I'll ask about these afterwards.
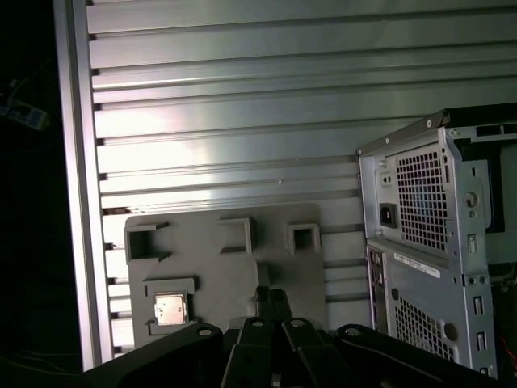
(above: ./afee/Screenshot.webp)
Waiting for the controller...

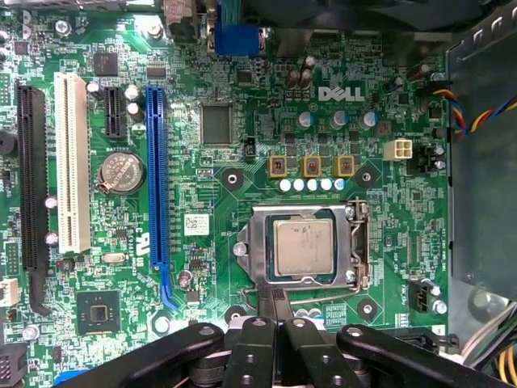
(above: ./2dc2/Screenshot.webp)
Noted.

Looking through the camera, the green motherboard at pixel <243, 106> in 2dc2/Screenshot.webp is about 17.3 cm away.
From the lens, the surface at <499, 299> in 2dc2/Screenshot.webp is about 19.9 cm away.
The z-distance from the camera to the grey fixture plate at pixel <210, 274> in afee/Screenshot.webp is 35.8 cm.
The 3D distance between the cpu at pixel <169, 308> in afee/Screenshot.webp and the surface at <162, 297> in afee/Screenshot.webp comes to 1.4 cm.
